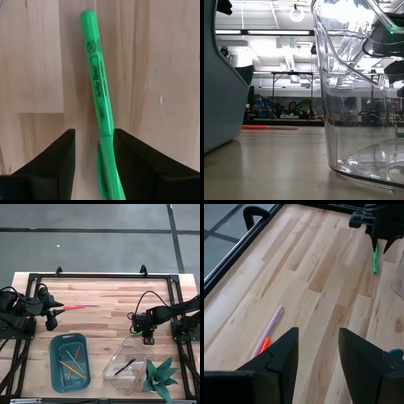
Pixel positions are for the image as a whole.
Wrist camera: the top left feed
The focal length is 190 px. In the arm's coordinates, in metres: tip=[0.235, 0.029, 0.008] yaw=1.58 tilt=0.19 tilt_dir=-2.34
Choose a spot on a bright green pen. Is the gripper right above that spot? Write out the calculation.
Bright green pen: pixel (97, 87)
Where the gripper would land: (97, 128)
Error right in the picture ≈ -0.001 m
Error up in the picture ≈ 0.027 m
Picture right, in the arm's axes = (cos(yaw), sin(yaw)) = (cos(1.58), sin(1.58)) = (-0.009, 1.000)
Picture up, in the arm's axes = (-sin(yaw), cos(yaw)) = (-1.000, -0.009)
Move = error right × picture right + error up × picture up = -0.001 × (-0.009, 1.000) + 0.027 × (-1.000, -0.009) = (-0.027, -0.001) m
Goal = tip + move = (0.235, 0.029) + (-0.027, -0.001) = (0.208, 0.028) m
Length of the move = √((-0.027)² + (-0.001)²) = 0.027 m
Lined up (within 0.02 m)? 0.027 ≥ 0.02, so no
